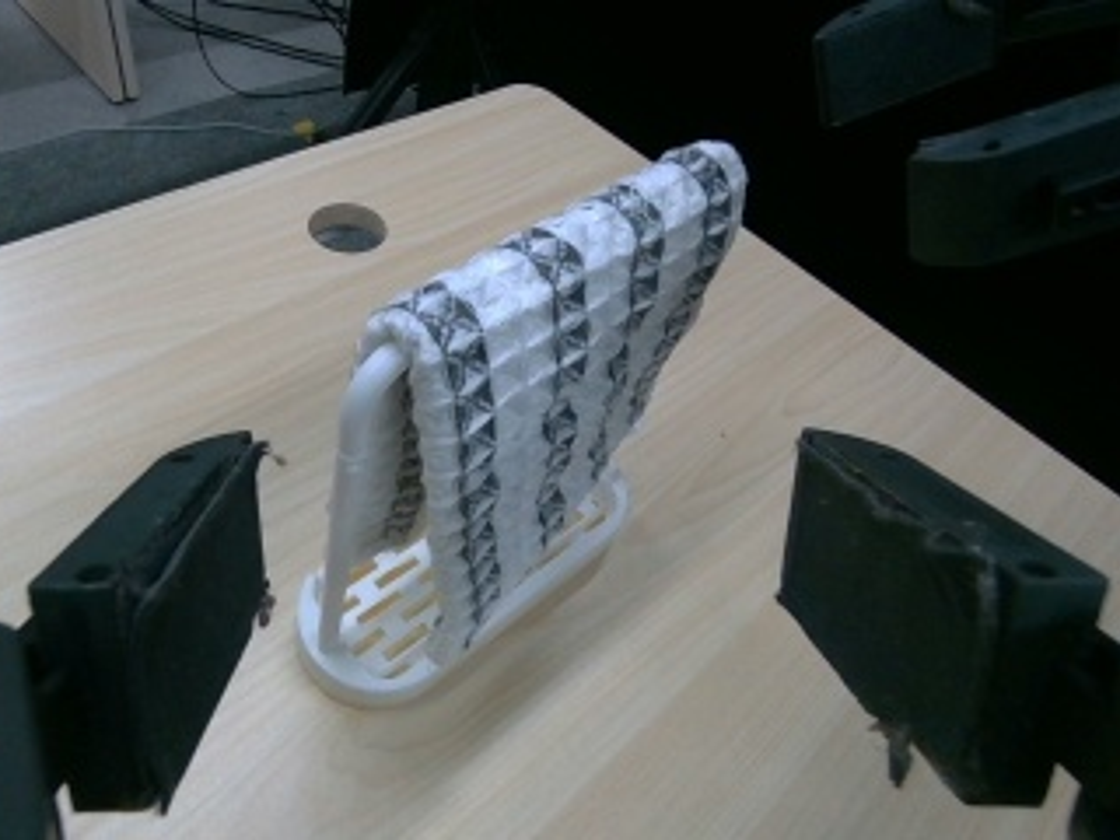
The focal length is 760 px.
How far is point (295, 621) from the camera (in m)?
0.299
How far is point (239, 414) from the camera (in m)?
0.379
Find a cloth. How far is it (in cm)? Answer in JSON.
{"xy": [544, 369], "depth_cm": 18.6}
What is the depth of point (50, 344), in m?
0.386
